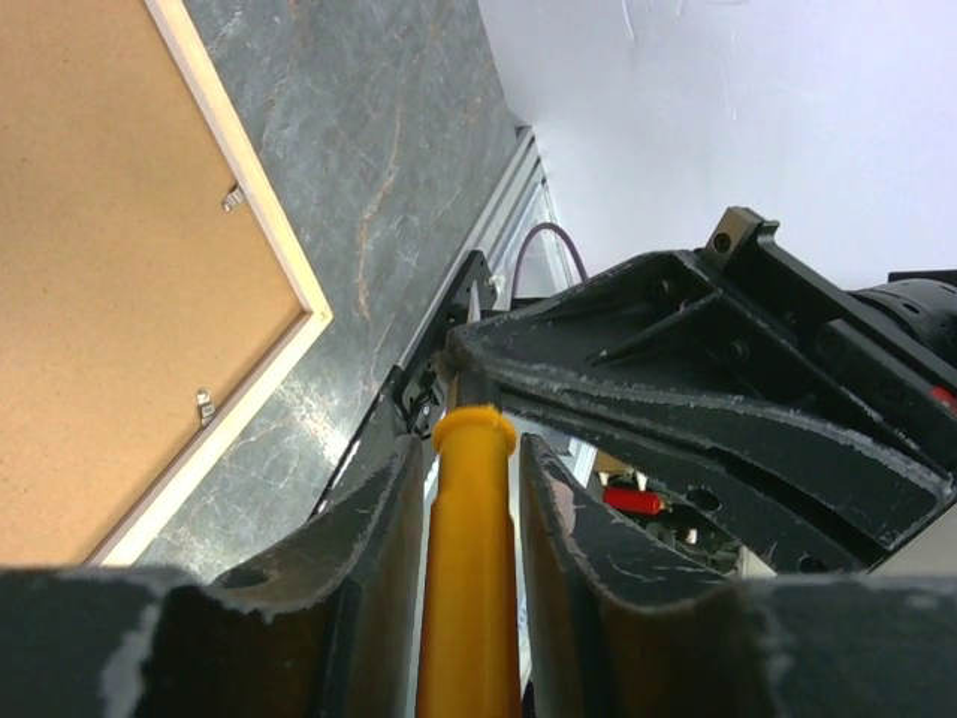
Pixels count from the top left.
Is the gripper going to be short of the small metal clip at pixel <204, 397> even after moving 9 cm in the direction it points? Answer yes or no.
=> yes
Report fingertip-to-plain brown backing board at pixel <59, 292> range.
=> That's about 23.9 cm.
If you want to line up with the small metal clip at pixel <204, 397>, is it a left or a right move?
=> Left, I think.
